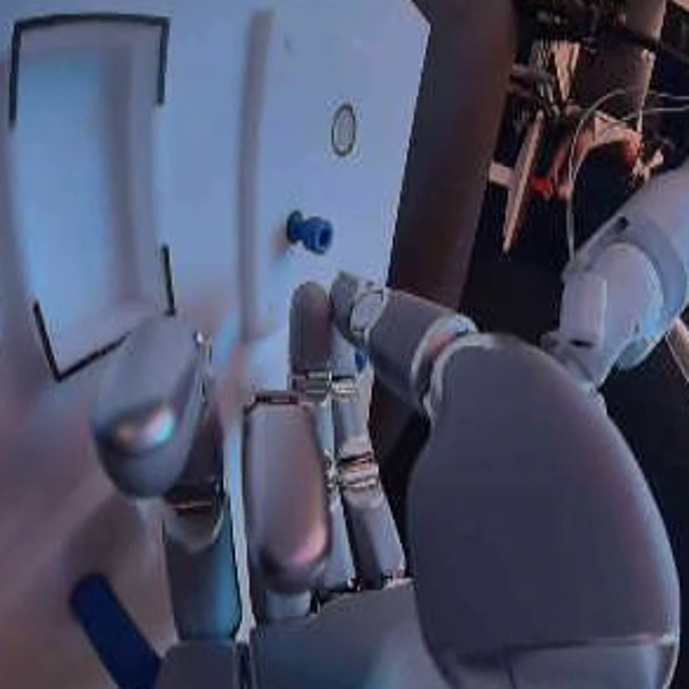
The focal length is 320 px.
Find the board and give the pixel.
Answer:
(67, 377)

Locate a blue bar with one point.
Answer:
[116,638]

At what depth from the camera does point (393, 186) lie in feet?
0.78

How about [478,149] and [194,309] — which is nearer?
[194,309]

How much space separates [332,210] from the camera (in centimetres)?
17.8

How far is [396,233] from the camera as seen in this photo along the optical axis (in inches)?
10.96

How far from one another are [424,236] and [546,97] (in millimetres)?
1170

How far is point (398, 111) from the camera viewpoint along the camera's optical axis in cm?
20.6

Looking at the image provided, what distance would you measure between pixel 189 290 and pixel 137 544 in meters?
0.09

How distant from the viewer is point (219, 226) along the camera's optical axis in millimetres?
123

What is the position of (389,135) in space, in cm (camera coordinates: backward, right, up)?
(-20.5, 2.6, 11.7)

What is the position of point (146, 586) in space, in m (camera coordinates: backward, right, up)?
(-0.122, -0.101, -0.088)

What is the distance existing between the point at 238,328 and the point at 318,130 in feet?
0.28

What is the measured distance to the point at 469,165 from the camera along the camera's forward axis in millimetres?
416

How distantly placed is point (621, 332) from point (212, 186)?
0.31 meters

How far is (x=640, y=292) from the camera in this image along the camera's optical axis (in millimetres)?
201

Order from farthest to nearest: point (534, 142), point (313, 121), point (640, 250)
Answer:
point (534, 142), point (640, 250), point (313, 121)

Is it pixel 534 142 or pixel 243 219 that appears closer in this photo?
pixel 243 219

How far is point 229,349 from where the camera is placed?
0.14m
